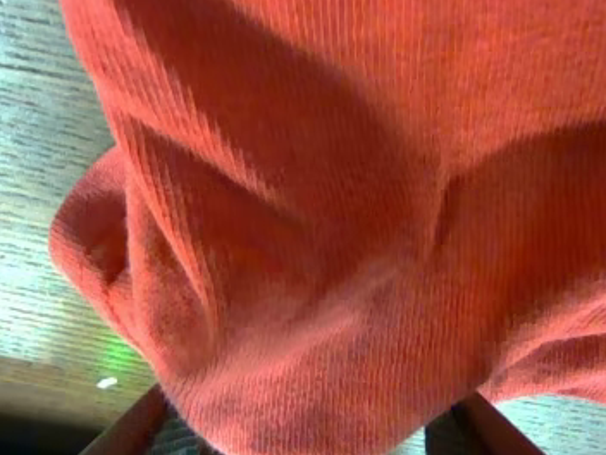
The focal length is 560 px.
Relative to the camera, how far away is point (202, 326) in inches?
3.03

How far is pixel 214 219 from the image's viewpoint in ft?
0.238

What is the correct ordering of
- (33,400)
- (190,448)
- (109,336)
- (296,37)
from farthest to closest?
1. (33,400)
2. (109,336)
3. (190,448)
4. (296,37)

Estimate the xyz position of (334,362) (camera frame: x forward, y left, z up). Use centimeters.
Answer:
(8.2, -0.5, -1.9)

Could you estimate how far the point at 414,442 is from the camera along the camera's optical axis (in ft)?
0.488

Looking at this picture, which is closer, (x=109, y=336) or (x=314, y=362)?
(x=314, y=362)

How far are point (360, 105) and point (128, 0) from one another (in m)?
0.031

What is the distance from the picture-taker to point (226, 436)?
82mm

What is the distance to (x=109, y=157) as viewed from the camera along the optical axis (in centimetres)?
9.1

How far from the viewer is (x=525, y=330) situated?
0.278ft

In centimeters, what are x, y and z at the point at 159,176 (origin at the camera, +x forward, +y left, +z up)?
(7.1, 1.8, 0.6)

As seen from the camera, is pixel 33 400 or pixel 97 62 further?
pixel 33 400

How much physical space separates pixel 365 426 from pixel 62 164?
0.064 meters

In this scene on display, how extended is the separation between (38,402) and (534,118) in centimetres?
13.6

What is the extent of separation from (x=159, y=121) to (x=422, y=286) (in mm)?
43

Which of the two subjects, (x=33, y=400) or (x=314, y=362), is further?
(x=33, y=400)

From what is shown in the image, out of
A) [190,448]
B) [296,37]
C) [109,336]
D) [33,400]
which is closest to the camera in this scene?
[296,37]

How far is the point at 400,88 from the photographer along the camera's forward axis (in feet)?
0.236

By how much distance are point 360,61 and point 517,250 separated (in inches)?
1.46

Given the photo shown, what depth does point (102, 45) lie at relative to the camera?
6.5cm

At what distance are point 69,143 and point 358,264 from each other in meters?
0.051

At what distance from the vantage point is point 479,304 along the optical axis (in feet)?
0.273

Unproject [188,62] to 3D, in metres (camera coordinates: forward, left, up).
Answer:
(0.066, 0.014, 0.020)
